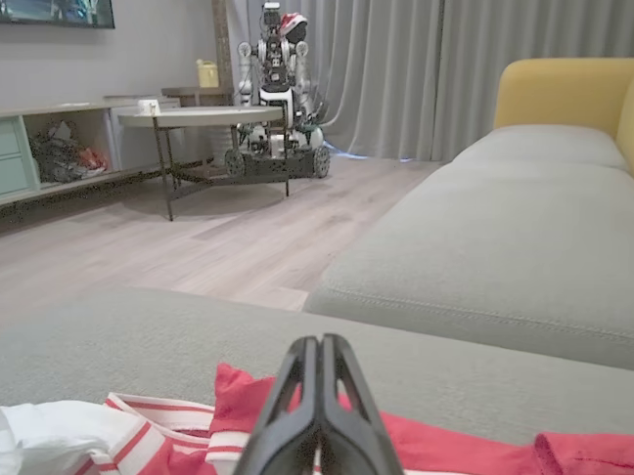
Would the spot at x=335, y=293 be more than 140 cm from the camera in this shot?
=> No.
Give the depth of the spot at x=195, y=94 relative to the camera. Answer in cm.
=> That's 274.6 cm.
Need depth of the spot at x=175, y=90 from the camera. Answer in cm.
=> Estimated at 275.3 cm.
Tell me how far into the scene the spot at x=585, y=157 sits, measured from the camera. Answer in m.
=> Maybe 1.448 m.
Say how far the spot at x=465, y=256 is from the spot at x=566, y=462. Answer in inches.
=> The distance is about 18.2 in.
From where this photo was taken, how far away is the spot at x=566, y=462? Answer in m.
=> About 0.217 m from the camera.
